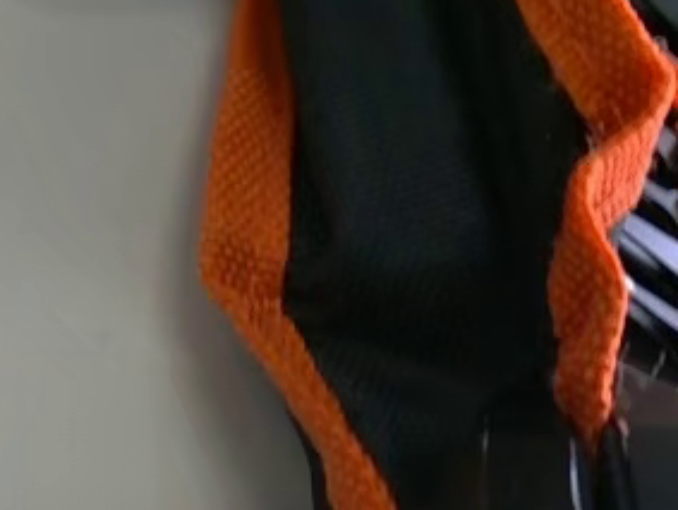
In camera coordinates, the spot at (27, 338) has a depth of 0.098 metres.
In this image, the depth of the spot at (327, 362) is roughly 0.102 metres.
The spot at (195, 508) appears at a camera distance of 0.096 metres.
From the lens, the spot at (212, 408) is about 0.102 metres away.
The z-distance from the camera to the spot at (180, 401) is 0.101 metres.
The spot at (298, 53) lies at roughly 0.117 metres from the camera.
